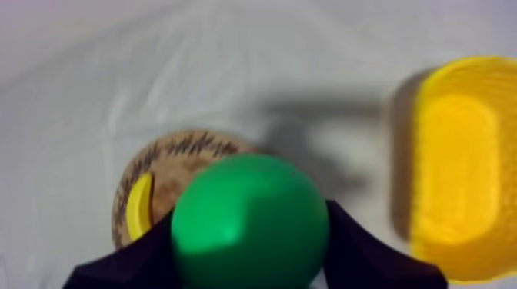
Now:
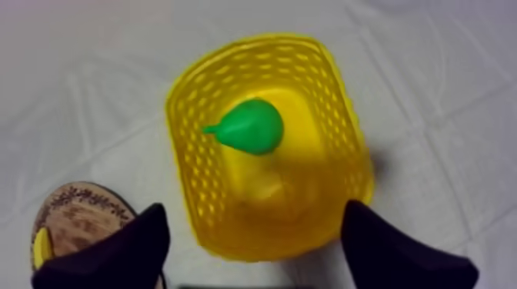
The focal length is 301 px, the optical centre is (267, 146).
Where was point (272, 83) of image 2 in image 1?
[478, 95]
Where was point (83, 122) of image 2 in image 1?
[235, 58]
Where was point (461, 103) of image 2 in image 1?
out of view
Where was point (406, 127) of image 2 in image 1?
out of view
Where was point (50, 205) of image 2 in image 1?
[164, 147]
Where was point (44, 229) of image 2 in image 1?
[149, 175]
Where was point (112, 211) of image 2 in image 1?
hidden
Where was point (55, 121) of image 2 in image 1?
[189, 46]
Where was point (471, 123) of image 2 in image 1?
out of view
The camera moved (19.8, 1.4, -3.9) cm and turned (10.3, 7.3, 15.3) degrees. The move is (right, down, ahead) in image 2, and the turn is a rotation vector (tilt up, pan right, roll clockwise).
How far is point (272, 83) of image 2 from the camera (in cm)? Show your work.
Match in image 1: (478, 95)
Lens distortion: too large to triangulate
Estimated depth ≈ 38.6 cm
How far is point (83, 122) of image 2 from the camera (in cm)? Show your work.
Match in image 1: (235, 58)
Lens distortion: too large to triangulate
Estimated depth ≈ 43.9 cm
